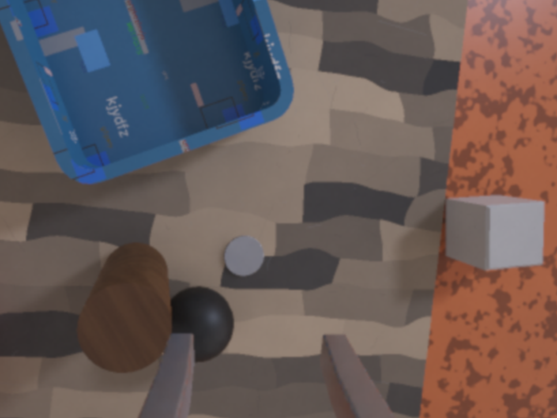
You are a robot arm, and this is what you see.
What's the straight distance from the tray at x=124, y=3 over to the cylinder at x=127, y=311, in centimetres? Reply in plain English. Answer: Just about 16.1 cm.
Judging from the image, how far is the ball at x=203, y=320 from the block at x=495, y=232, in centimetres? Reply in plain English. Answer: I get 17.0 cm.
Tell me how far into the scene point x=76, y=313 sits, measured from the camera. (in centimetres) Reply in plain English. Answer: 23.7 cm.
Give the depth of the ball at x=203, y=320 relative to the camera. (in centimetres) Reply in plain English. Answer: 21.9 cm from the camera.
the depth at the tray at x=124, y=3, in centimetres? Reply in plain English. Answer: Around 21.8 cm.
Please verify whether the lens is less than 18 cm from the block at x=495, y=232. True or false? Answer: false
How far off is the cylinder at x=127, y=311 from whoever took this picture, in centimetres? Reply in plain English. Answer: Depth: 16.9 cm.
Where along the depth axis is the coin at x=244, y=255, counting from the camera, in centimetres? Reply in plain English. Answer: Roughly 25.7 cm from the viewpoint.
